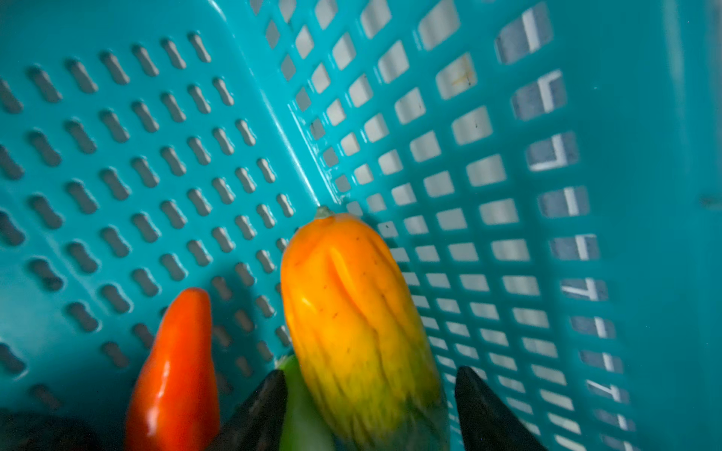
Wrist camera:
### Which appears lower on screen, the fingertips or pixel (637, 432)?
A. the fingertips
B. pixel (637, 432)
B

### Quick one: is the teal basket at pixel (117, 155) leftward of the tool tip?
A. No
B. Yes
B

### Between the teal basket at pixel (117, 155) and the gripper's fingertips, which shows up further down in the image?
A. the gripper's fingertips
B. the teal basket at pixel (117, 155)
A

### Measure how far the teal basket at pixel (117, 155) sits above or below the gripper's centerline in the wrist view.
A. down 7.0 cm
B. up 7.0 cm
B

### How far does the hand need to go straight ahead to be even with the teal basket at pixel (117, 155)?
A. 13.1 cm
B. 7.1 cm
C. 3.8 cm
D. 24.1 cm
C

